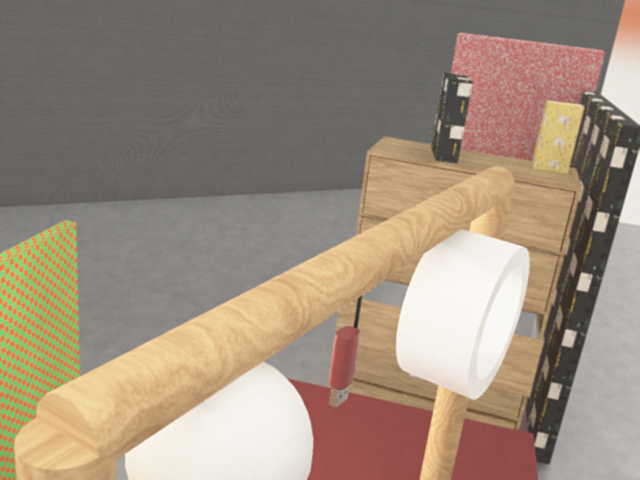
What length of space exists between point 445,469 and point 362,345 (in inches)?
44.24

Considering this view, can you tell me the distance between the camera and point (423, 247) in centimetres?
36.5

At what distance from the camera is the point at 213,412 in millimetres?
232

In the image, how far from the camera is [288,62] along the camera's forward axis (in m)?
3.814

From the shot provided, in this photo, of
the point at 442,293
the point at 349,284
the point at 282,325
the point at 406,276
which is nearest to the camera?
the point at 282,325

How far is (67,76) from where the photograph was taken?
329.4cm

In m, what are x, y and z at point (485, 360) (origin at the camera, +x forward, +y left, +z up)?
(0.453, -0.113, -0.082)

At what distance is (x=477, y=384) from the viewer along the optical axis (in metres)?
0.421

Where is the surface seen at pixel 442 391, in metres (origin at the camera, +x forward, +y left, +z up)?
(0.569, -0.105, -0.130)

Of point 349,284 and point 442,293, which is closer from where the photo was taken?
point 349,284

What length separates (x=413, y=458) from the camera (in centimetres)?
93.4

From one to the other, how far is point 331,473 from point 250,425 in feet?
2.303

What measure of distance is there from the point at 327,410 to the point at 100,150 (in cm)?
284.0

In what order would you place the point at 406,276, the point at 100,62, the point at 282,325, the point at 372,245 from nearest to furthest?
the point at 282,325 → the point at 372,245 → the point at 406,276 → the point at 100,62

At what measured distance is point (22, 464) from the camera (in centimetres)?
18.0

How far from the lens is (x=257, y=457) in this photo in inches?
9.05

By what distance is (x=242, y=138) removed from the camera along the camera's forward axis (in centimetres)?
385.4

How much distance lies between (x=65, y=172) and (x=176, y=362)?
3512 millimetres

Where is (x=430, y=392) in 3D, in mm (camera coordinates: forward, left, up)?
(1862, -310, -427)

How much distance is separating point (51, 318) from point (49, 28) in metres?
2.538

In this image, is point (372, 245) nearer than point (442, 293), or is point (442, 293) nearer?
point (372, 245)

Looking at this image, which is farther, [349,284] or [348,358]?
[348,358]

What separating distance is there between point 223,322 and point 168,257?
2853mm
